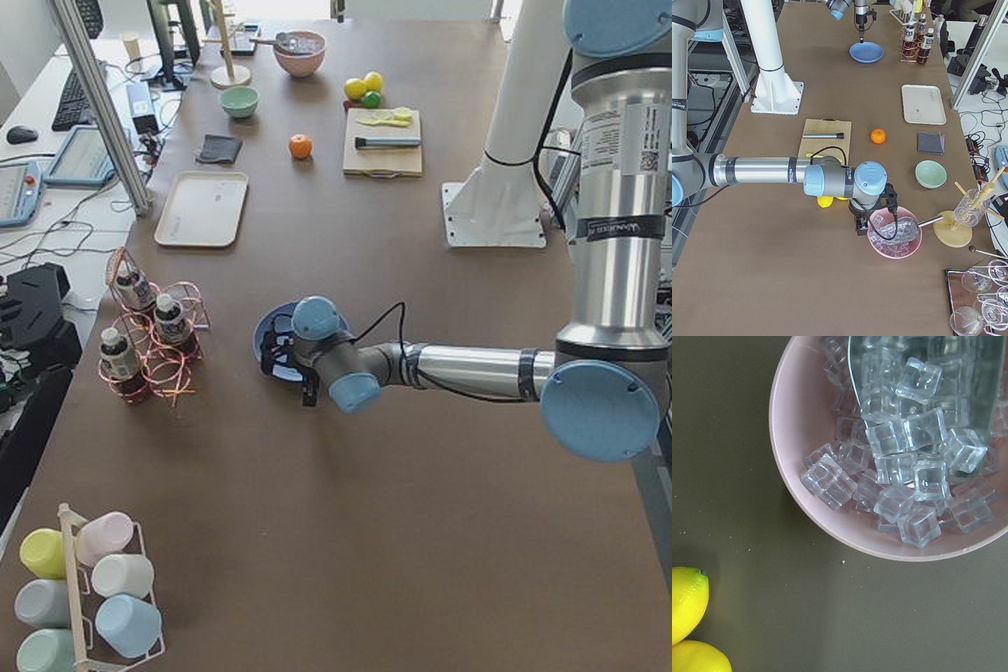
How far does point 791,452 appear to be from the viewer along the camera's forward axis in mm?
250

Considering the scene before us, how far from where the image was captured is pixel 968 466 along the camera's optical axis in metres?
0.231

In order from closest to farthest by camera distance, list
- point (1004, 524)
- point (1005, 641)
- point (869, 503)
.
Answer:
point (1004, 524) → point (869, 503) → point (1005, 641)

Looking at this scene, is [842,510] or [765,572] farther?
[765,572]

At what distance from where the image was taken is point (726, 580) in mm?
338

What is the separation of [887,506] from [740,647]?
228 millimetres

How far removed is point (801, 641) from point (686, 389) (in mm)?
290

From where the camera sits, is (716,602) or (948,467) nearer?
(948,467)

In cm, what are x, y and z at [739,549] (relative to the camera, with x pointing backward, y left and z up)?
(-33.5, 10.5, -4.8)

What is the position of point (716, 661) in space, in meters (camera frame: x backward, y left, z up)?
(-0.305, 0.119, -0.151)

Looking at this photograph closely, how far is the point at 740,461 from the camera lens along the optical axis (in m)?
0.330

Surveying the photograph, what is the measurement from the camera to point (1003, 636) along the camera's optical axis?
1.056ft

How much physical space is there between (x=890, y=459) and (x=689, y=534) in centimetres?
23.1

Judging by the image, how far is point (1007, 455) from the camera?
268 mm

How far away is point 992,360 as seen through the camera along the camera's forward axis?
22.3cm

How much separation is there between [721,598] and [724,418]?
0.189 metres

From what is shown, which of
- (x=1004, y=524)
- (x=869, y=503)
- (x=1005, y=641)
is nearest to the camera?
(x=1004, y=524)

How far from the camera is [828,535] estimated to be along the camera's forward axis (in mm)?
328

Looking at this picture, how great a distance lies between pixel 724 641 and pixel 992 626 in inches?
10.79

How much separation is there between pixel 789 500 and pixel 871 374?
150 mm

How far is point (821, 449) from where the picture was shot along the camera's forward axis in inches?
10.65

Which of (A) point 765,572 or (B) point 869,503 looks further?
(A) point 765,572

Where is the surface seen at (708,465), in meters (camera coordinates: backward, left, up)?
(-0.332, 0.137, 0.041)
